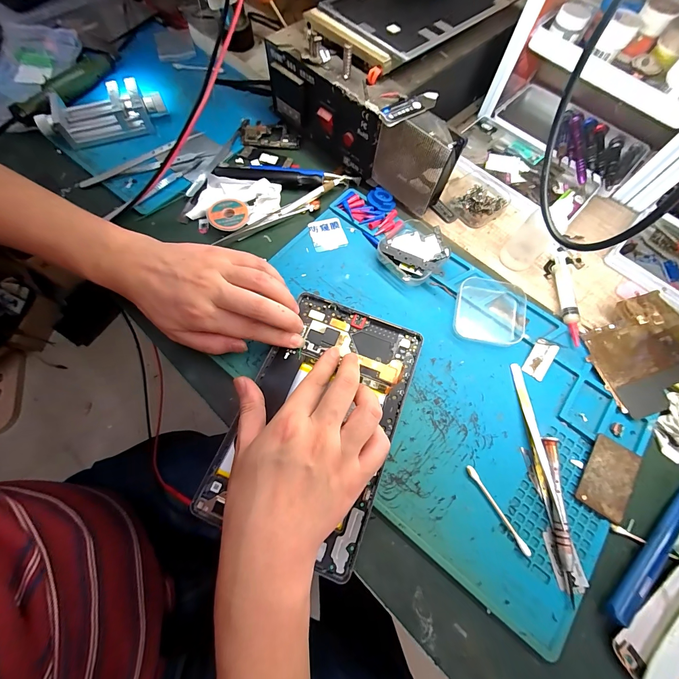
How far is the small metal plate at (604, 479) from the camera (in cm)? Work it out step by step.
Edges: (621, 445), (596, 513)
Actual size ≈ 6.0 cm
Size in pixels = √((621 − 596)² + (513 − 445)²) = 72 px
Focal length ≈ 300 px
Distance = focal length × actual size / size in pixels = 300 × 6.0 / 72 = 25.0 cm
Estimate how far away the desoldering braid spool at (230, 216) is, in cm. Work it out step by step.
Edges: (206, 215), (249, 215)
Actual size ≈ 4.7 cm
Size in pixels = 249 − 206 = 43 px
Distance = focal length × actual size / size in pixels = 300 × 4.7 / 43 = 32.8 cm
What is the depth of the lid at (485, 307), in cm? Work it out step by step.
Edges: (454, 311), (526, 311)
Actual size ≈ 7.3 cm
Size in pixels = 526 − 454 = 72 px
Distance = focal length × actual size / size in pixels = 300 × 7.3 / 72 = 30.4 cm
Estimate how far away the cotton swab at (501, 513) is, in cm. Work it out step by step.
Edges: (466, 465), (530, 558)
Actual size ≈ 8.9 cm
Size in pixels = √((530 − 466)² + (558 − 465)²) = 113 px
Distance = focal length × actual size / size in pixels = 300 × 8.9 / 113 = 23.6 cm
